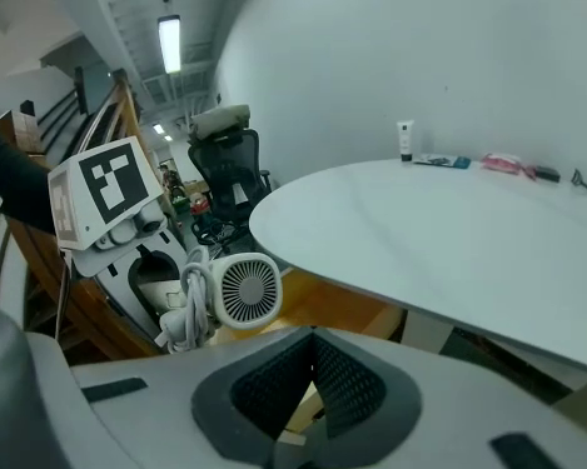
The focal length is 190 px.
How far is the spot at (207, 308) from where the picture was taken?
13.6 cm
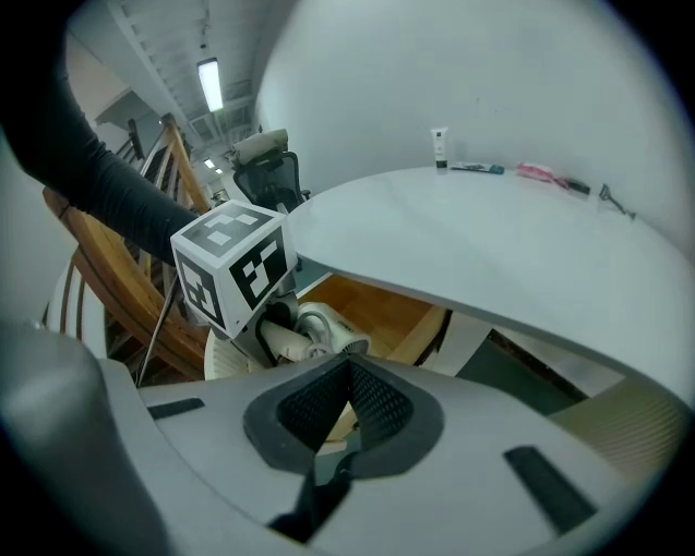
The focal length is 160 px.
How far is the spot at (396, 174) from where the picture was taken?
41.0 cm
